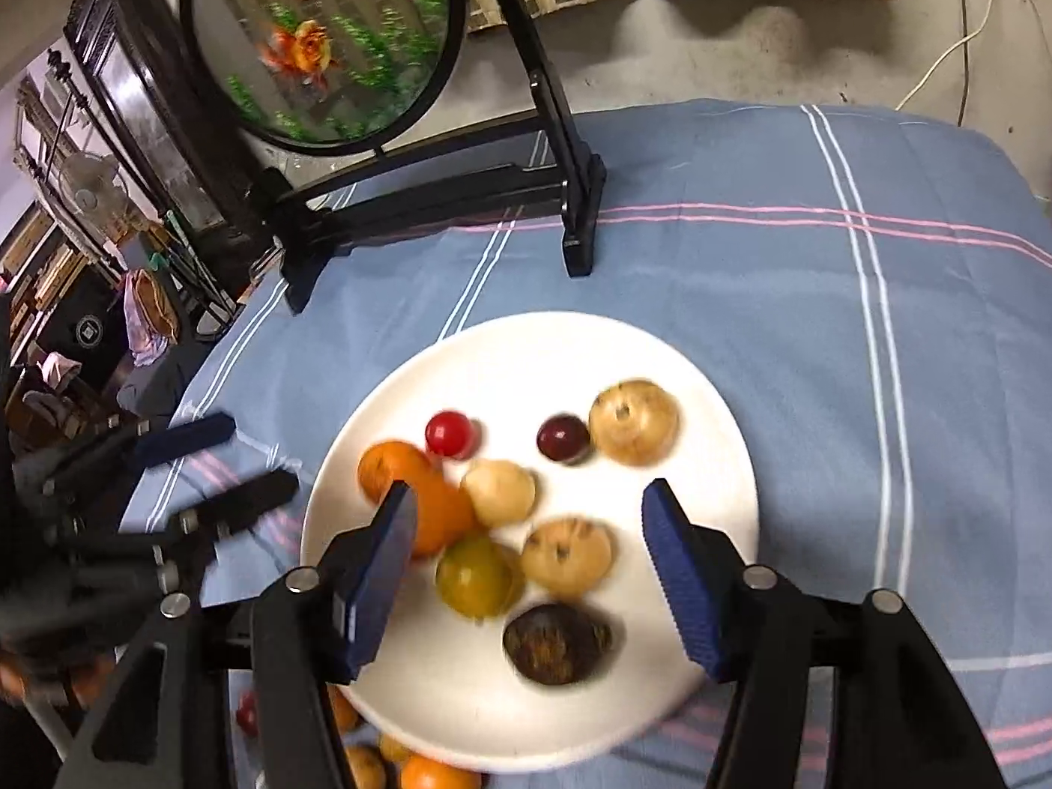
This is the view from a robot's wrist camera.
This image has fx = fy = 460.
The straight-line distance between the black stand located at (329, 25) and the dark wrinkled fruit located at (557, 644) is 44.5 centimeters.
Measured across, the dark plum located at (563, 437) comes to 2.8 centimeters.
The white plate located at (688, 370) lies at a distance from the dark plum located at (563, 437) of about 7.4 centimeters.
